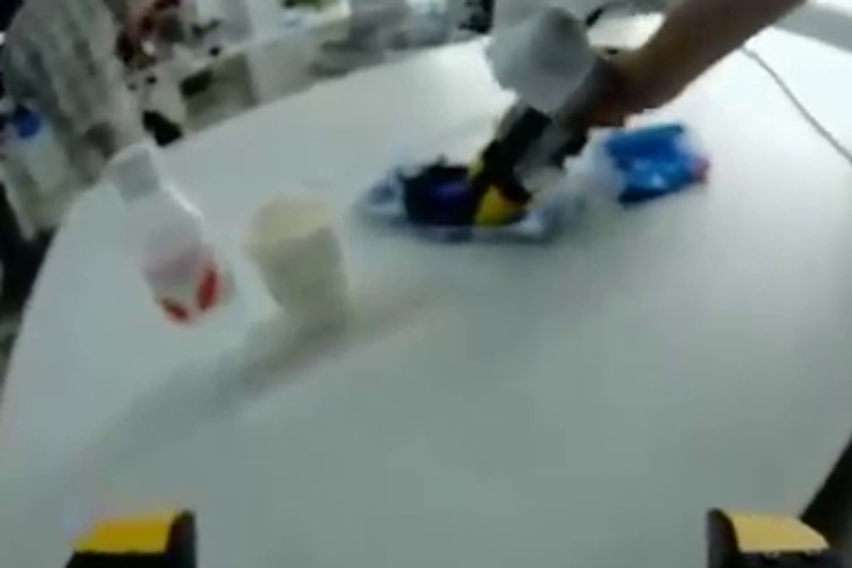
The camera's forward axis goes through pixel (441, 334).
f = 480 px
From the gripper camera's point of view, where exactly is the bottle? Please answer with x, y, z in m using the axes x right, y down, z forward.
(-0.160, -0.026, 0.268)
Give three numbers, x, y, z, in m: the position of the white paper cup relative to the camera, with axes x right, y down, z forward.
(-0.097, -0.046, 0.297)
